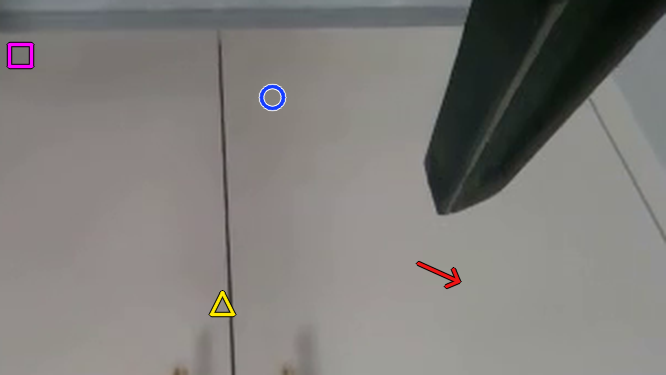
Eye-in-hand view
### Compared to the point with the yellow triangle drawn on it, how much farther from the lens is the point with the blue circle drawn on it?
17.3 centimetres

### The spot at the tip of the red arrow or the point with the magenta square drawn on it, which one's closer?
the spot at the tip of the red arrow

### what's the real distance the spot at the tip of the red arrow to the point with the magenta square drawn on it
54.1 centimetres

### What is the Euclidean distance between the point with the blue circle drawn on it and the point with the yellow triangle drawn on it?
26.3 centimetres

